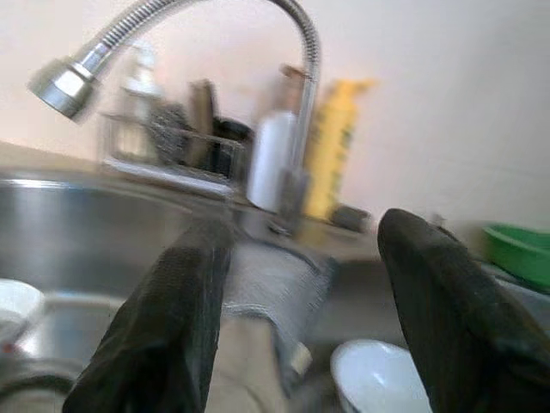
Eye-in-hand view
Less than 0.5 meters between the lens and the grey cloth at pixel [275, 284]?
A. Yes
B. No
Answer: A
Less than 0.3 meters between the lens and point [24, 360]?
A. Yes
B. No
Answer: B
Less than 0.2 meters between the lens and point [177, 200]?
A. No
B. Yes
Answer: A
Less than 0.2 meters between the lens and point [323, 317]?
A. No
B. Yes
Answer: A
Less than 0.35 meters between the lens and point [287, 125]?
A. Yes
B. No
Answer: B
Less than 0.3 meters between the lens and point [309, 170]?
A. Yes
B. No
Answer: B
